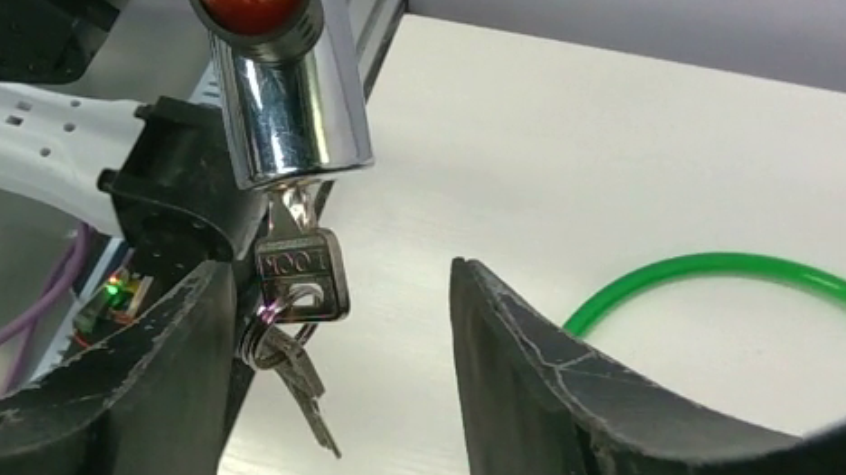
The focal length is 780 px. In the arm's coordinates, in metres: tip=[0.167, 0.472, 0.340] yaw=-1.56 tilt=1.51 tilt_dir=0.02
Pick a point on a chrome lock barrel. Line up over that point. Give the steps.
Chrome lock barrel: pixel (290, 96)
Spot straight below the gripper: (341, 274)
Offset right in the image ≈ -0.007 m
Offset up in the image ≈ 0.010 m
Image right, in the arm's axes = (cos(yaw), sin(yaw)) = (cos(-1.56), sin(-1.56)) = (0.011, -1.000)
Image up, in the arm's axes = (-sin(yaw), cos(yaw)) = (1.000, 0.011)
Move = offset right * image right + offset up * image up = -0.007 * (0.011, -1.000) + 0.010 * (1.000, 0.011) = (0.010, 0.007) m
Target = tip + move = (0.167, 0.472) + (0.010, 0.007) = (0.177, 0.479) m
Length of the move = sqrt(0.010^2 + 0.007^2) = 0.012 m
Already lined up (within 0.02 m)? 0.012 < 0.02, so yes
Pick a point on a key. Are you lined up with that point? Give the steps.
Key: pixel (299, 271)
Spot straight below the gripper: (341, 274)
Offset right in the image ≈ -0.007 m
Offset up in the image ≈ -0.009 m
Image right, in the arm's axes = (cos(yaw), sin(yaw)) = (cos(-1.56), sin(-1.56)) = (0.011, -1.000)
Image up, in the arm's axes = (-sin(yaw), cos(yaw)) = (1.000, 0.011)
Move = offset right * image right + offset up * image up = -0.007 * (0.011, -1.000) + (-0.009) * (1.000, 0.011) = (-0.009, 0.007) m
Target = tip + move = (0.167, 0.472) + (-0.009, 0.007) = (0.158, 0.479) m
Length of the move = sqrt((-0.009)^2 + 0.007^2) = 0.011 m
Lined up (within 0.02 m)? 0.011 < 0.02, so yes
